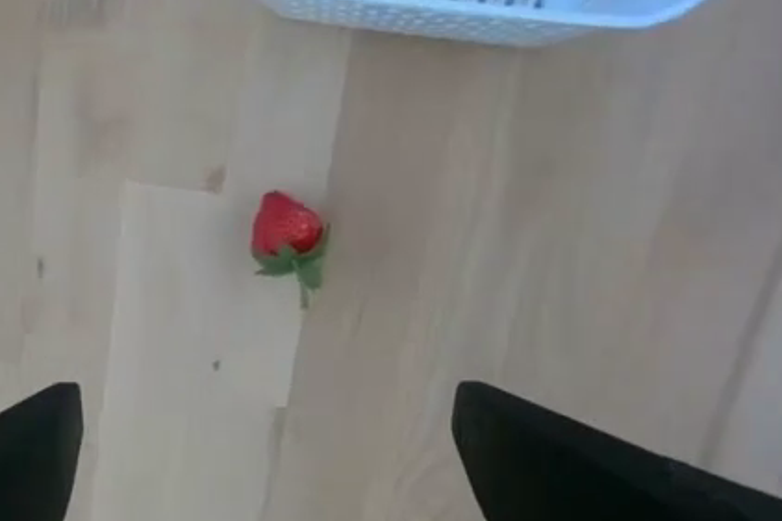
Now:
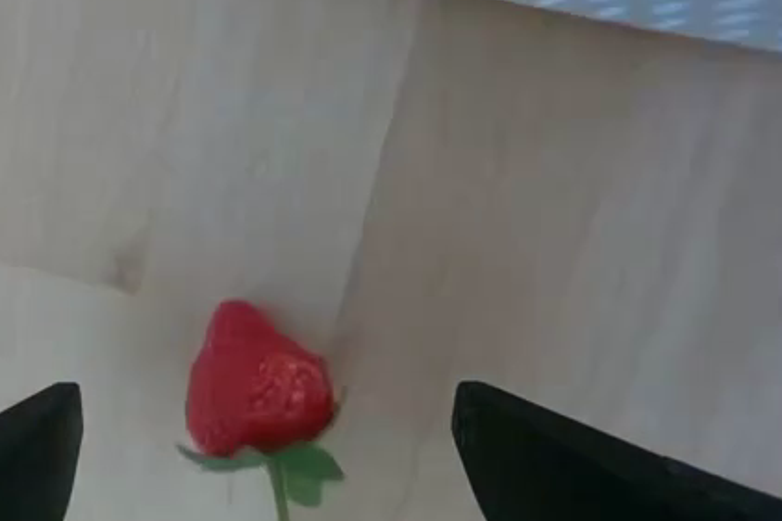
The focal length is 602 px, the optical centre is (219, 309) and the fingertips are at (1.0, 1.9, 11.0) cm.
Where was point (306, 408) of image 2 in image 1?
[309, 231]
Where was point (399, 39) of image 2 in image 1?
[342, 57]
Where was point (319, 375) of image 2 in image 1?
[314, 218]
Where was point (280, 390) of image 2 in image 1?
[296, 223]
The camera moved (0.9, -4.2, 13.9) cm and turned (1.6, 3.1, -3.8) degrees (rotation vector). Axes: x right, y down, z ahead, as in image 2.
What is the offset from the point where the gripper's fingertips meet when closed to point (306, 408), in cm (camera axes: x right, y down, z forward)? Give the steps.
Same point in image 1: (309, 231)
Lens distortion: small
Without the rotation = (309, 231) rotated by (-1.6, -3.1, 3.8) degrees = (280, 253)
Shift in y = 253 − 408 = -155 px
Pixels from centre = 253 − 309 = -56 px
Depth = (focal length × move down − pixels from centre × move ahead) / shift = (602 × (-4.2) − (-56) × 13.9) / (-155) = (-2528.4 − (-778.4)) / (-155) = -1750 / (-155) = 11.3 cm
Right of the camera = (x − centre x) × depth / focal length = (306 − 219) × 11.3 / 602 = 1.6 cm
Down from the camera = (y − centre y) × depth / focal length = (408 − 309) × 11.3 / 602 = 1.9 cm
Offset = (right, down, depth) − fingertips = (1.6, 1.9, 11.3) − (1.0, 1.9, 11.0) = (0.6, 0.0, 0.3) cm
Is that point where the fingertips would close? yes
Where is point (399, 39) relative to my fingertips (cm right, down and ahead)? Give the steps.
Same point in image 1: (342, 57)
Lens distortion: small
Without the rotation = (342, 57) rotated by (-1.6, -3.1, 3.8) degrees = (323, 86)
Shift in x = 323 − 399 = -76 px
Pixels from centre = 323 − 219 = 104 px
Depth = (focal length × move right − pixels from centre × move ahead) / shift = (602 × 0.9 − 104 × 13.9) / (-76) = (541.8 − 1445.6) / (-76) = -903.8 / (-76) = 11.9 cm
Right of the camera = (x − centre x) × depth / focal length = (399 − 219) × 11.9 / 602 = 3.6 cm
Down from the camera = (y − centre y) × depth / focal length = (39 − 309) × 11.9 / 602 = -5.3 cm
Offset = (right, down, depth) − fingertips = (3.6, -5.3, 11.9) − (1.0, 1.9, 11.0) = (2.6, -7.2, 0.9) cm
Is that point where the fingertips would close? no
